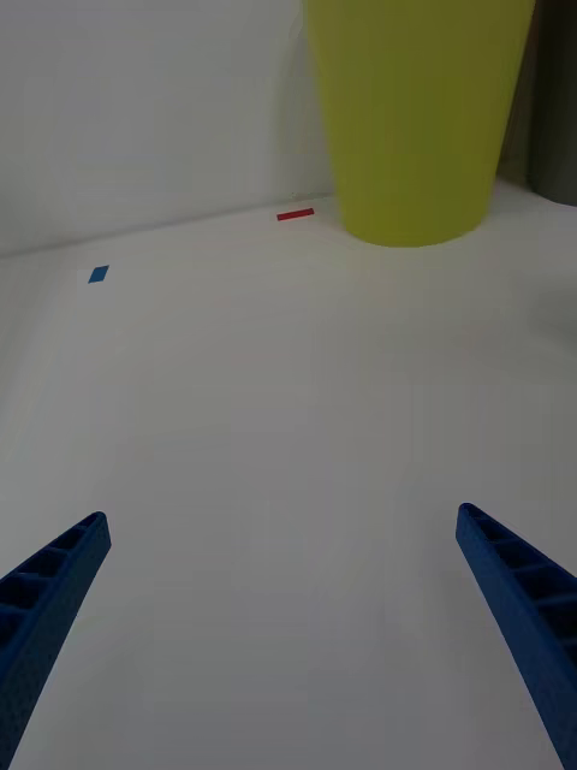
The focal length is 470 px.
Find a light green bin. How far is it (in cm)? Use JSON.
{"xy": [415, 122], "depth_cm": 39.6}
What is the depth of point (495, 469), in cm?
28.1
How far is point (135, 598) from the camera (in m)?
0.261
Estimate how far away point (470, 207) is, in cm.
46.6
